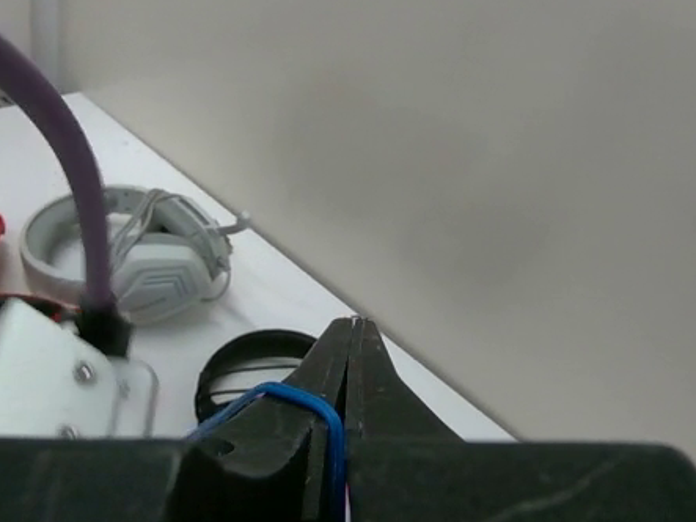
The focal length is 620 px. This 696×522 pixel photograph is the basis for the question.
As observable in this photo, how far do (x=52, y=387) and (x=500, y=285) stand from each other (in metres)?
0.537

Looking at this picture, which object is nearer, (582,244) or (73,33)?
(582,244)

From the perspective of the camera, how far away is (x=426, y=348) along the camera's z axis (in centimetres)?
74.5

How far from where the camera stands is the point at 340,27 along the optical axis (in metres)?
0.633

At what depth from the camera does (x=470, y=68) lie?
1.862 feet

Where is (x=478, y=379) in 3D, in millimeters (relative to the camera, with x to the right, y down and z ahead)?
(153, 139, 717)

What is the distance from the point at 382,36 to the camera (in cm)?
60.8

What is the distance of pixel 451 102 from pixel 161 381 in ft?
1.306

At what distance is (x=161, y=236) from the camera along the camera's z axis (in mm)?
634

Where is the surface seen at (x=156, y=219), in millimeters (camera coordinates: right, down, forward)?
(-203, -44, 665)

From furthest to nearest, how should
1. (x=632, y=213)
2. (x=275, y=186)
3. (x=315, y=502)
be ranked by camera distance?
1. (x=275, y=186)
2. (x=632, y=213)
3. (x=315, y=502)

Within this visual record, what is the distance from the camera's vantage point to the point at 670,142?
1.613ft

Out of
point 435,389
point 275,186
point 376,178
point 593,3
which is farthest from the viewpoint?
point 275,186

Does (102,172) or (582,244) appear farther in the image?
(102,172)

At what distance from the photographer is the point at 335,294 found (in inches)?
31.40

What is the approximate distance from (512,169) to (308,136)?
0.823 ft

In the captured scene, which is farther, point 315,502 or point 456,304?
point 456,304

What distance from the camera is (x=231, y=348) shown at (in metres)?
0.645

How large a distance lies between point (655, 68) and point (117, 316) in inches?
18.10

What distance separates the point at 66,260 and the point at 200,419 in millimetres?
251

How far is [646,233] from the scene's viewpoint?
20.99 inches

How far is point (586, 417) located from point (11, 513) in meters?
0.693

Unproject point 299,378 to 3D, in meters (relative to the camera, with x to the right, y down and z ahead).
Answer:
(-0.008, 0.020, 0.105)
